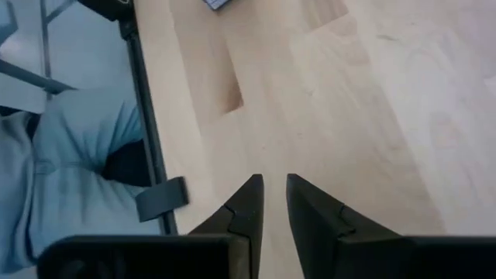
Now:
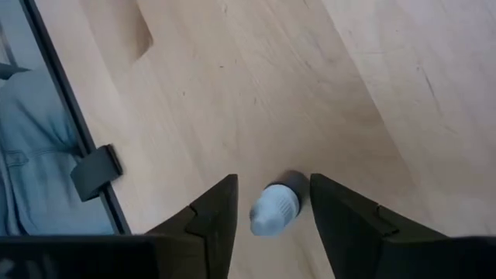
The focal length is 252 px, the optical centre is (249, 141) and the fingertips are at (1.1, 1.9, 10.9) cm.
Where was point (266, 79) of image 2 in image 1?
[338, 151]
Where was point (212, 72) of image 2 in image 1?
[291, 137]
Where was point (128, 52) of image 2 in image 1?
[217, 107]
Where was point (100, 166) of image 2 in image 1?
[167, 194]
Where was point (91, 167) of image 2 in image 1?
[157, 193]
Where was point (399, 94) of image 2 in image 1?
[444, 179]
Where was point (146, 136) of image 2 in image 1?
[220, 176]
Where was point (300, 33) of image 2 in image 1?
[371, 124]
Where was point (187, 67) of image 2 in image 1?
[270, 128]
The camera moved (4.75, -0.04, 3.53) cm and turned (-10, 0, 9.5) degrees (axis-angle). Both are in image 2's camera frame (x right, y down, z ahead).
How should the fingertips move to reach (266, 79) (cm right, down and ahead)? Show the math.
Same point in image 1: (338, 151)
Lens distortion: small
With the camera's turn undone = (338, 151) rotated by (10, 0, -9.5) degrees = (336, 92)
Parallax in x = 336 − 266 = 70 px
Pixels from centre = 336 − 249 = 87 px
Depth = (focal length × move right − pixels from centre × move ahead) / parallax = (252 × 4.75 − 87 × 3.53) / 70 = (1197 − 307.11) / 70 = 889.89 / 70 = 12.7 cm
Right of the camera = (x − centre x) × depth / focal length = (266 − 249) × 12.7 / 252 = 0.9 cm
Down from the camera = (y − centre y) × depth / focal length = (79 − 141) × 12.7 / 252 = -3.1 cm
Offset = (right, down, depth) − fingertips = (0.9, -3.1, 12.7) − (1.1, 1.9, 10.9) = (-0.2, -5.0, 1.8) cm
Would the fingertips close on that exact spot? no
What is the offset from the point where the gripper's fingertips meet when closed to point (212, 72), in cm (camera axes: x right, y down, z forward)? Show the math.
Same point in image 1: (291, 137)
Lens distortion: small
With the camera's turn undone = (291, 137) rotated by (10, 0, -9.5) degrees = (287, 86)
Parallax in x = 287 − 212 = 75 px
Pixels from centre = 287 − 249 = 38 px
Depth = (focal length × move right − pixels from centre × move ahead) / parallax = (252 × 4.75 − 38 × 3.53) / 75 = (1197 − 134.14) / 75 = 1062.86 / 75 = 14.2 cm
Right of the camera = (x − centre x) × depth / focal length = (212 − 249) × 14.2 / 252 = -2.1 cm
Down from the camera = (y − centre y) × depth / focal length = (72 − 141) × 14.2 / 252 = -3.9 cm
Offset = (right, down, depth) − fingertips = (-2.1, -3.9, 14.2) − (1.1, 1.9, 10.9) = (-3.2, -5.8, 3.3) cm
Would the fingertips close on that exact spot? no
